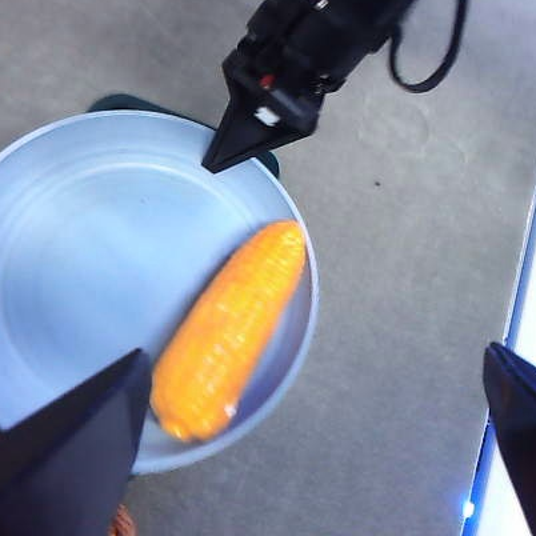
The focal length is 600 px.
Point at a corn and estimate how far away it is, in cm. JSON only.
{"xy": [204, 370], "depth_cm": 33.3}
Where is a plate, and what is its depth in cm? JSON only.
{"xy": [83, 243], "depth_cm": 36.9}
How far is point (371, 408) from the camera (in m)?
0.428
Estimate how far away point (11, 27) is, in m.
0.536
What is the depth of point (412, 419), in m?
0.429
